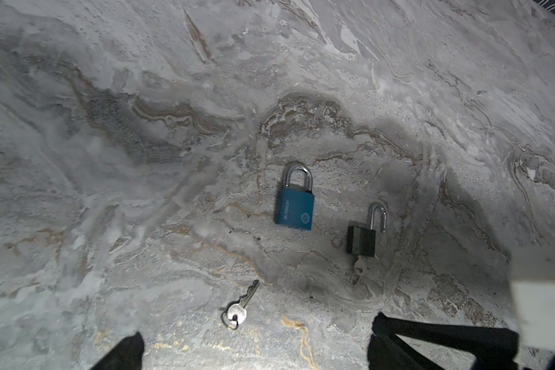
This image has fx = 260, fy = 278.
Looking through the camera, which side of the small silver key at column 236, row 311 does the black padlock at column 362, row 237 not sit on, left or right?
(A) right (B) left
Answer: (B) left
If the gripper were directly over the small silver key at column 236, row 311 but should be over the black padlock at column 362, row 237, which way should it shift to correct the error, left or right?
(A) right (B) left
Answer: (A) right
